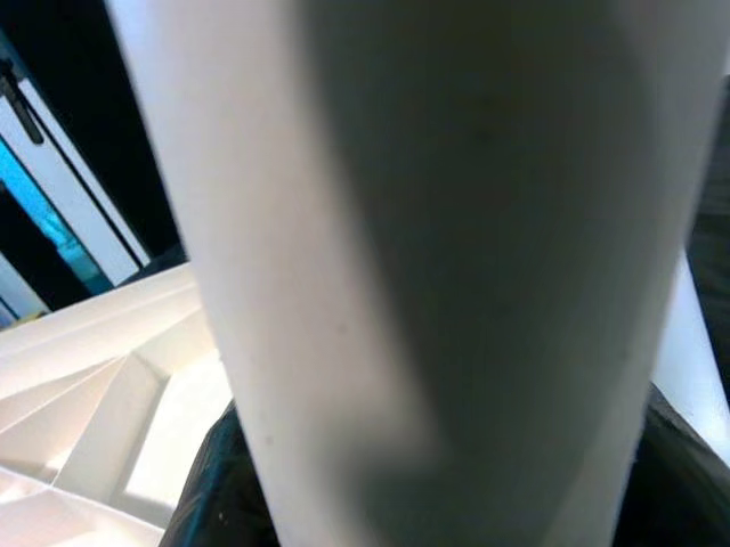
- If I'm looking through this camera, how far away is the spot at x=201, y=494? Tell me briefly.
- Along the camera's viewing axis, the spot at x=201, y=494 is 0.060 m out.
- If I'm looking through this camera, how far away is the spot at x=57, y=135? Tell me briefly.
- Along the camera's viewing axis, the spot at x=57, y=135 is 0.789 m out.
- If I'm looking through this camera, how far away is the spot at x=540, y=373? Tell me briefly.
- Along the camera's viewing axis, the spot at x=540, y=373 is 0.053 m out.
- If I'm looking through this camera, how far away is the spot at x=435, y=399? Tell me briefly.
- Along the camera's viewing axis, the spot at x=435, y=399 is 0.052 m out.
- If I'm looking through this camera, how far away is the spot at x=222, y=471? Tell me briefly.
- Along the camera's viewing axis, the spot at x=222, y=471 is 0.062 m out.
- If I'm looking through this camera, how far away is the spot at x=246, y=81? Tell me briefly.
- Along the camera's viewing axis, the spot at x=246, y=81 is 0.044 m out.
